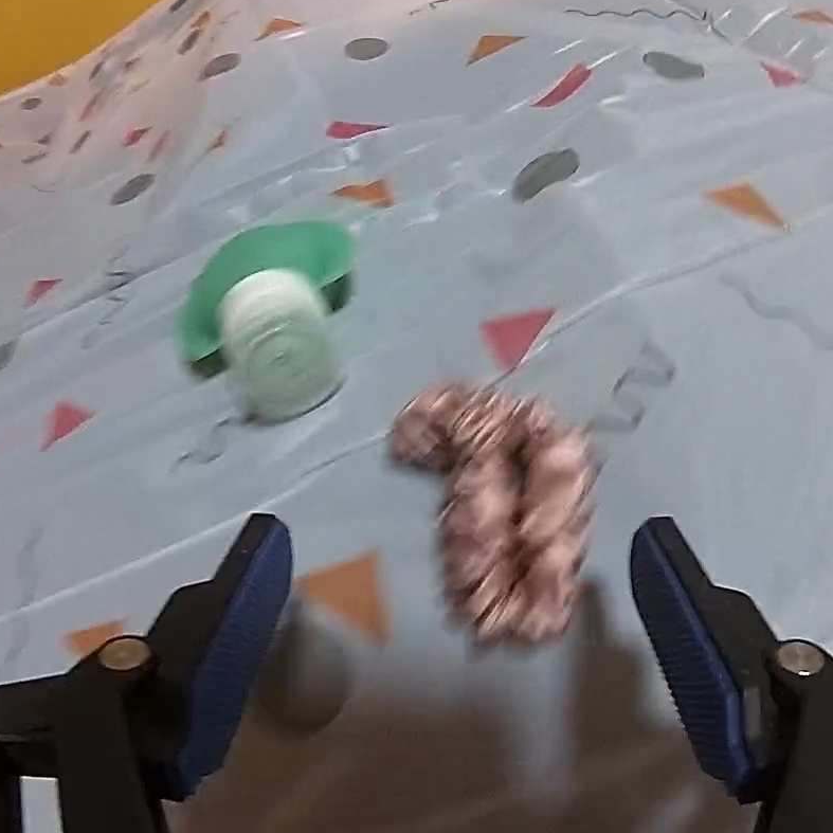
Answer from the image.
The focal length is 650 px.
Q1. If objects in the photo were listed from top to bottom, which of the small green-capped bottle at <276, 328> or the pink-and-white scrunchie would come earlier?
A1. the small green-capped bottle

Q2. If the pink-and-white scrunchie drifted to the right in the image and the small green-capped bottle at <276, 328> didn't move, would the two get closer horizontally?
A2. no

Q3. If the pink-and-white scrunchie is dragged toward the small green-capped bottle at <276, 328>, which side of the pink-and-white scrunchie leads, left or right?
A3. left

